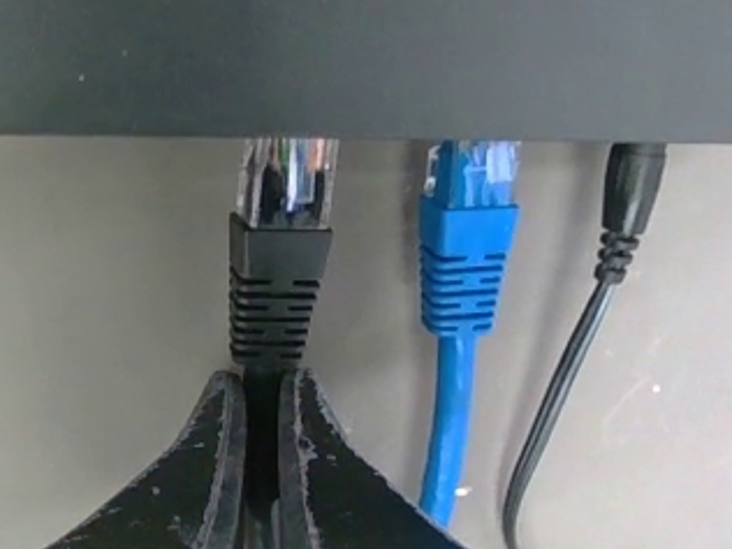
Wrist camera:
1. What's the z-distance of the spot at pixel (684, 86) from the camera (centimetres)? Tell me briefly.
That's 13.7cm.
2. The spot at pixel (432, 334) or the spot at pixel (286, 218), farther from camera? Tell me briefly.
It's the spot at pixel (432, 334).
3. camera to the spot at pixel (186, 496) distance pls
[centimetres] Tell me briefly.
Maybe 9.0cm.
